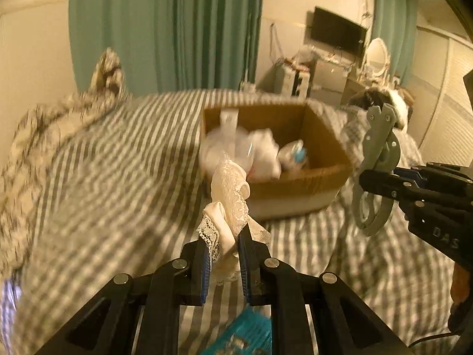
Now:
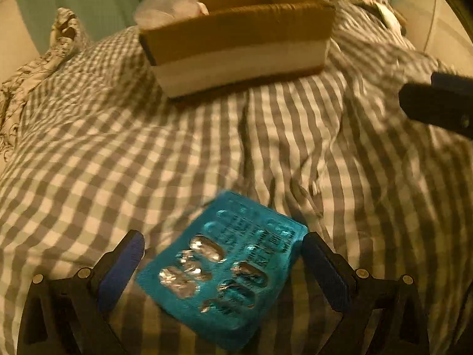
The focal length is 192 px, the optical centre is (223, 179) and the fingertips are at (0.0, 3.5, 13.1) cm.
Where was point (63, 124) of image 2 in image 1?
[118, 221]
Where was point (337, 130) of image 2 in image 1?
[325, 267]
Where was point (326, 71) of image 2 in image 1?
[332, 206]
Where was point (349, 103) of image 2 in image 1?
[340, 243]
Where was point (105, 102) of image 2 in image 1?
[153, 206]
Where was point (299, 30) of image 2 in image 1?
[321, 187]
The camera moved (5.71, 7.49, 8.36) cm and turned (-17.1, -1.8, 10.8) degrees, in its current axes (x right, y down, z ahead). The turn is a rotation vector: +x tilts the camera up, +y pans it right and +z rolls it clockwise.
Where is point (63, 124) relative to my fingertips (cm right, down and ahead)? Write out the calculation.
In image 1: (118, 221)
Lens distortion: too large to triangulate
Estimated depth ~ 14.5 cm
Right of the camera ~ -17.1 cm
Down from the camera ~ -5.8 cm
From the fingertips = (right, down, depth) - fingertips = (-17.1, -5.8, 14.5) - (0.0, 3.5, 13.1) = (-17.1, -9.3, 1.4) cm
If I closed now, would that point be between the fingertips? no
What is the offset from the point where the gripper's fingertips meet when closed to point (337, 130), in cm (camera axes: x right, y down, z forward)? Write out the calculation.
In image 1: (325, 267)
Lens distortion: too large to triangulate
Estimated depth ~ 16.5 cm
Right of the camera ~ 11.5 cm
Down from the camera ~ -4.9 cm
From the fingertips = (right, down, depth) - fingertips = (11.5, -4.9, 16.5) - (0.0, 3.5, 13.1) = (11.5, -8.4, 3.4) cm
If I closed now, would that point be between the fingertips? no
